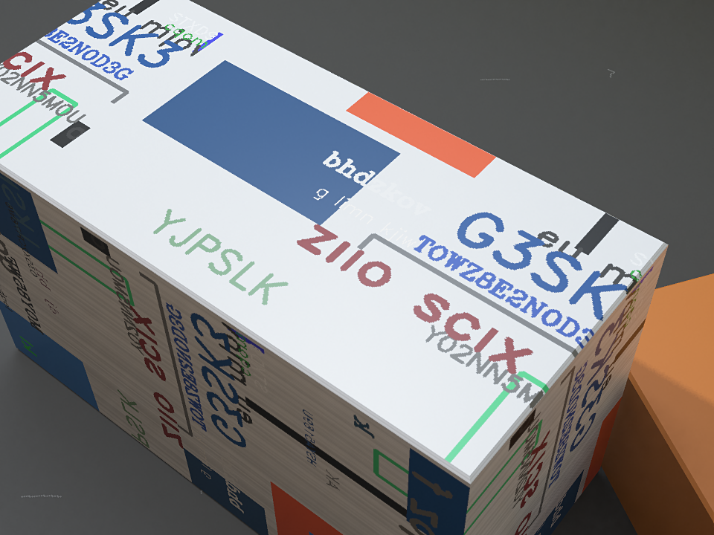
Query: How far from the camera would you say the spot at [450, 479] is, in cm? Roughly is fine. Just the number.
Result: 18
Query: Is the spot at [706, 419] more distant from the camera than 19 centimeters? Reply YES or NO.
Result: YES
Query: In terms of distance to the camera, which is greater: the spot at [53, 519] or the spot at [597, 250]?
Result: spot at [53, 519]
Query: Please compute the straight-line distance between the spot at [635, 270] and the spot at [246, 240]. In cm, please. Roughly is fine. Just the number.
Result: 8
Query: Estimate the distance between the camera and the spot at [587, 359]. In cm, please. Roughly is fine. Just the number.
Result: 20
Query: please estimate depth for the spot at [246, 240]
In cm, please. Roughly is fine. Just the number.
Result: 21
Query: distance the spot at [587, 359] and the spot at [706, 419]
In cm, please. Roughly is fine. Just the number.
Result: 5
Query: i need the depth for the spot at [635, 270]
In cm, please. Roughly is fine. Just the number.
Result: 21
